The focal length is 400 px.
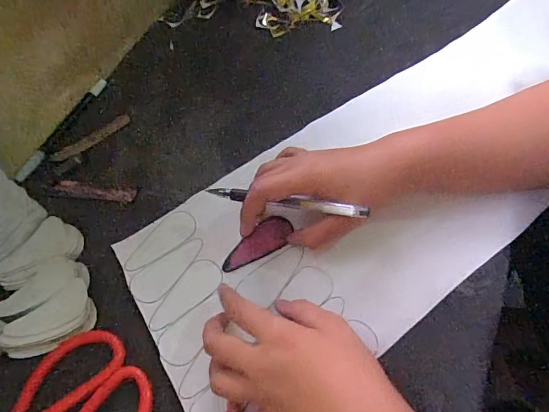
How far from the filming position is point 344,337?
26.3cm

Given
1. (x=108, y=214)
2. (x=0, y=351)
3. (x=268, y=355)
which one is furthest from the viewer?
(x=108, y=214)

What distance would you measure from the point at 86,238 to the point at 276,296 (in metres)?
0.18

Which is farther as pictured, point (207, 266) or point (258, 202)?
point (207, 266)

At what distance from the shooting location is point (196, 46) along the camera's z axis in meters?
0.48

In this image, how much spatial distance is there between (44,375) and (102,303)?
6.5 centimetres

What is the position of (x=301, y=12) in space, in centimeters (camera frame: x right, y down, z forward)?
(3.3, -23.7, 49.1)

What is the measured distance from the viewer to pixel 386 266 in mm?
336

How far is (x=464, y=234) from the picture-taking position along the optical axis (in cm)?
34.4

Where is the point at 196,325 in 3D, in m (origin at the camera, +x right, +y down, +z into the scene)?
(-0.063, 0.095, 0.320)

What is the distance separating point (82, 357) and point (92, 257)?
8.4 centimetres

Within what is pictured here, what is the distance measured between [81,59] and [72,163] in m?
0.12

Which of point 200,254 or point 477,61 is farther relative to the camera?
point 477,61

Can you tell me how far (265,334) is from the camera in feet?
0.89

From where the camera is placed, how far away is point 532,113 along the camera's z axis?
1.108ft

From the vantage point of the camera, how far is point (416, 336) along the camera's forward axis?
30.7cm

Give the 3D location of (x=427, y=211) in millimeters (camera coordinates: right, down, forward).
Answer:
(134, 5, 351)

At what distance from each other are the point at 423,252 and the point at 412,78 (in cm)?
20.7

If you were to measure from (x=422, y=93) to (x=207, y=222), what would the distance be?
27.7 cm

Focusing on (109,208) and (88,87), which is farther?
(88,87)

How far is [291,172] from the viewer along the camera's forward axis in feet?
1.03

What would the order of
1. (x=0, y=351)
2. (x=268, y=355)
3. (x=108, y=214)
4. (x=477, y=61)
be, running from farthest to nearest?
(x=477, y=61)
(x=108, y=214)
(x=0, y=351)
(x=268, y=355)

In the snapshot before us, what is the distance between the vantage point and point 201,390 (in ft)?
0.96
